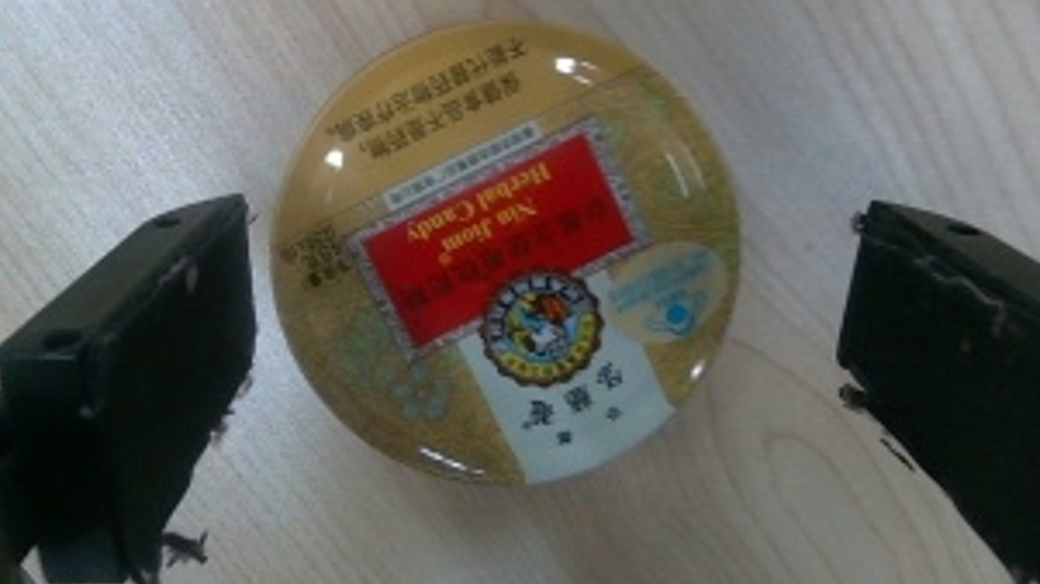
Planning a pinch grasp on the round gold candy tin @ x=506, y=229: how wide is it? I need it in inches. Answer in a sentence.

The real-world width of the round gold candy tin @ x=506, y=229 is close to 3 in.

